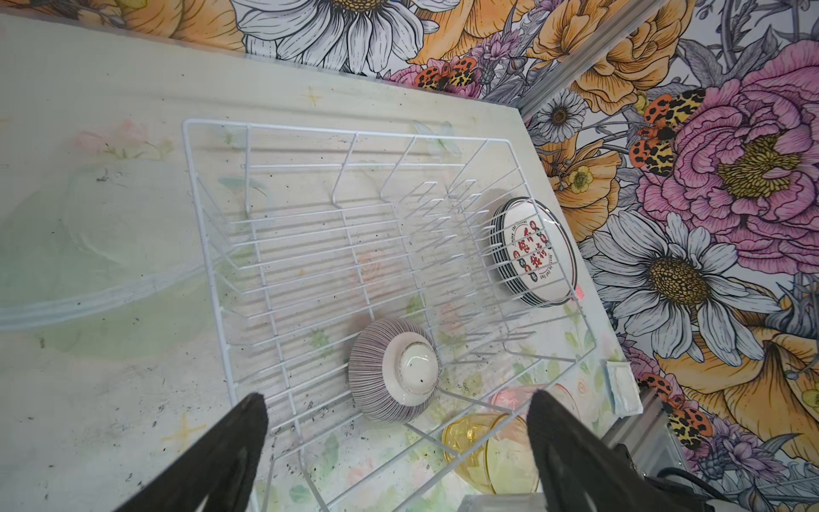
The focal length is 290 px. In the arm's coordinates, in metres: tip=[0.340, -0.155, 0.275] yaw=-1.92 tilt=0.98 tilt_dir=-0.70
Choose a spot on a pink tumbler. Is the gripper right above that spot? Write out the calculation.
Pink tumbler: pixel (510, 397)
Going straight down, the gripper lands at: (281, 397)
Error right in the picture ≈ 0.339 m
Error up in the picture ≈ -0.007 m
Picture right, in the arm's axes = (cos(yaw), sin(yaw)) = (cos(-1.92), sin(-1.92)) = (-0.342, -0.940)
Picture up, in the arm's axes = (-sin(yaw), cos(yaw)) = (0.940, -0.342)
Move = error right × picture right + error up × picture up = 0.339 × (-0.342, -0.940) + (-0.007) × (0.940, -0.342) = (-0.123, -0.316) m
Target = tip + move = (0.340, -0.155) + (-0.123, -0.316) = (0.217, -0.471) m
Length of the move = √((-0.123)² + (-0.316)²) = 0.339 m
Lined up (within 0.02 m)? 0.339 ≥ 0.02, so no
